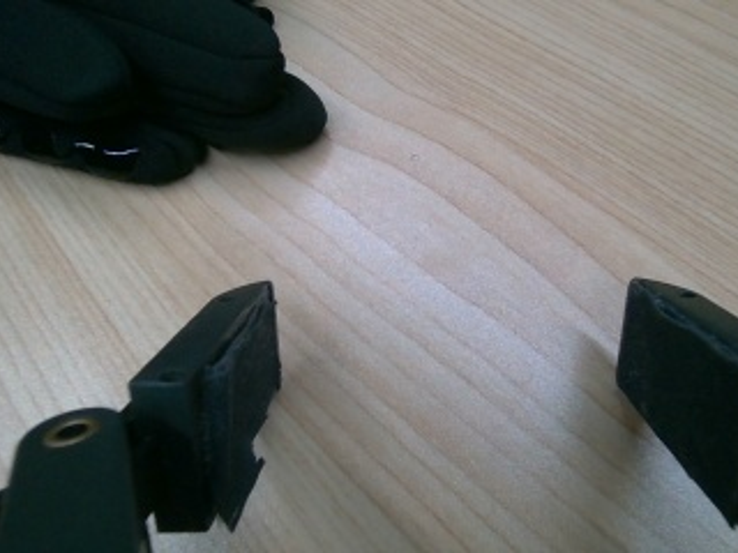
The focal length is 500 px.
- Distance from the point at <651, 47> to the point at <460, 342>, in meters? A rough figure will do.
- About 0.12 m apart.
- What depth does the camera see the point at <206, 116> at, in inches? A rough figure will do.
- Around 5 in.
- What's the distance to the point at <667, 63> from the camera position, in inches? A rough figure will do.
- 6 in or so.
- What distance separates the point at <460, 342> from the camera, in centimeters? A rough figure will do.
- About 11 cm.
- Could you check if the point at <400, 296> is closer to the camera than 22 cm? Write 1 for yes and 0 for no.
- 1
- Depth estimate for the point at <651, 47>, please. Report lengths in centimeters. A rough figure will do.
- Around 15 cm.
